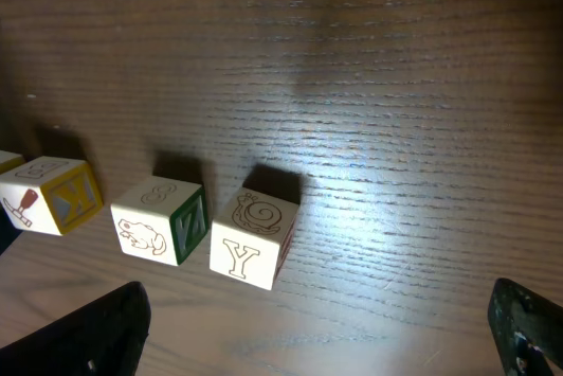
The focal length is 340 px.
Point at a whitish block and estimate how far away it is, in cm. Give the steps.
Position in the image: (253, 227)
Edges: (236, 279), (264, 194)
Apparent size = sqrt((264 - 236)^2 + (279 - 194)^2) = 89 px
Real size ≈ 3.9 cm
Distance from the camera = focal length * real size / apparent size = 340 * 3.9 / 89 = 14.9 cm
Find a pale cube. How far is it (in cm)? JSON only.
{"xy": [48, 190], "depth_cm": 16.1}
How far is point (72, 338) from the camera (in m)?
0.066
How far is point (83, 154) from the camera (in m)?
0.181
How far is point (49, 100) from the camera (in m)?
0.169
